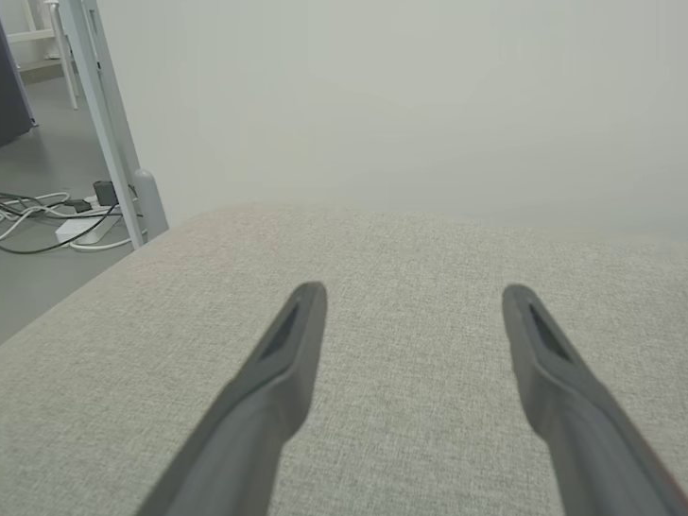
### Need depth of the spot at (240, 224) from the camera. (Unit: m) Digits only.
0.462

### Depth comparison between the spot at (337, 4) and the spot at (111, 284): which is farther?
spot at (337, 4)

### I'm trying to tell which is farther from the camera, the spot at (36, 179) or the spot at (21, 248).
spot at (36, 179)

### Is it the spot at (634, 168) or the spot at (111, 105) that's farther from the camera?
spot at (111, 105)

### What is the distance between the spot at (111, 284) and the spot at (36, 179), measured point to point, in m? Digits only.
1.616

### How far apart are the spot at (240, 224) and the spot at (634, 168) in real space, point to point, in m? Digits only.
0.537

